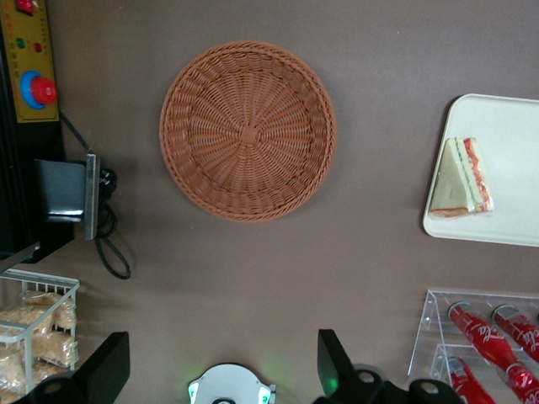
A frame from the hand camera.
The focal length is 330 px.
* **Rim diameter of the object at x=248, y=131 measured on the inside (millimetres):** 273 mm
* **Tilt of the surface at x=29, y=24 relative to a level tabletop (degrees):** 90 degrees
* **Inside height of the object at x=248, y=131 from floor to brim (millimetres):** 46 mm
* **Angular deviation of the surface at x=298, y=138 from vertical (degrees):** 82 degrees
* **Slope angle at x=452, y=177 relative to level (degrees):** 80 degrees
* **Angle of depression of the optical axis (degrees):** 74 degrees
